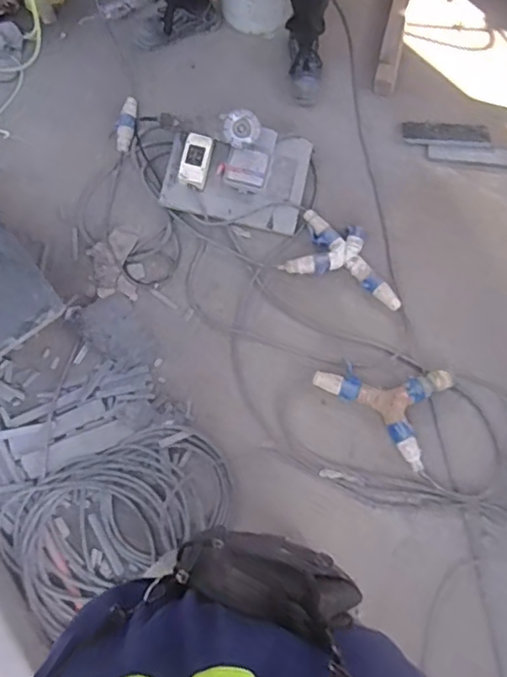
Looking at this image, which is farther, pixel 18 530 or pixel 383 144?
pixel 383 144

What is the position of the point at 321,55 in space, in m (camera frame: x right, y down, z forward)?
(0.223, -0.927, 1.803)

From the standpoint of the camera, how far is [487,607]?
1.377m

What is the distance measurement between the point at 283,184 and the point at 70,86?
795mm

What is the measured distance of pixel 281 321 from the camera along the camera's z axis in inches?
61.46

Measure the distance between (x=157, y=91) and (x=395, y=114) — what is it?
77.6 centimetres

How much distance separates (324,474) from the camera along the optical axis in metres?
1.434

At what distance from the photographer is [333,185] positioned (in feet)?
5.490

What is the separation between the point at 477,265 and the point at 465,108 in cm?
57.1

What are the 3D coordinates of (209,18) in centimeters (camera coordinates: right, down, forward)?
(-14.8, -108.1, 186.4)

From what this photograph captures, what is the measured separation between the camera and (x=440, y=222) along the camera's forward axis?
5.446 feet

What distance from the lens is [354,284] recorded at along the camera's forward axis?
1576 mm

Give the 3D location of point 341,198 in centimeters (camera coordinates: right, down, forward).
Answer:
(26.1, -41.5, 165.9)

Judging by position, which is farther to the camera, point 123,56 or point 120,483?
point 123,56

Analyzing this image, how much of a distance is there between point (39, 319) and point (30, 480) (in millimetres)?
395

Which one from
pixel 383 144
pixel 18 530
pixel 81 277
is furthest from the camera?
pixel 383 144

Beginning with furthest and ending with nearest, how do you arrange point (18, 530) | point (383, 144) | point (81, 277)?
point (383, 144)
point (81, 277)
point (18, 530)

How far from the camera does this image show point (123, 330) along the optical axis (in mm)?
1554

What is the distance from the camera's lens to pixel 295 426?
1467mm

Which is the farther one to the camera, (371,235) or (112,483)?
(371,235)

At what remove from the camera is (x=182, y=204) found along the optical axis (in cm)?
163.7

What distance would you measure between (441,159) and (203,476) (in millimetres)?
1177

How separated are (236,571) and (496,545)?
1.087 m
